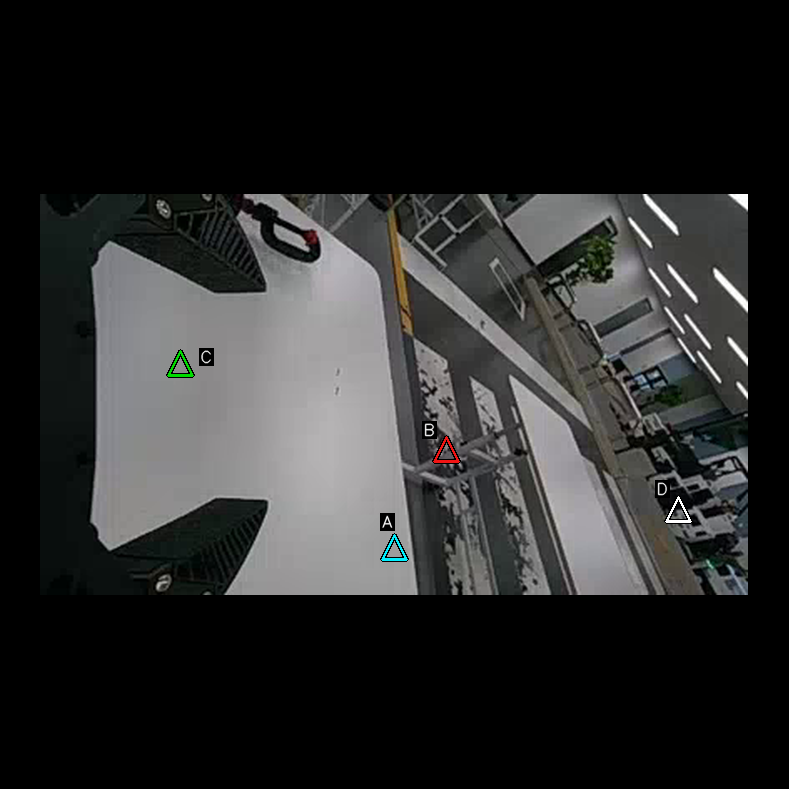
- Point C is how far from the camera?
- 0.42 m.
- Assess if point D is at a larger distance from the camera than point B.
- Yep.
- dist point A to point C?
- 0.38 m.
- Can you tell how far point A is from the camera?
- 0.53 m.
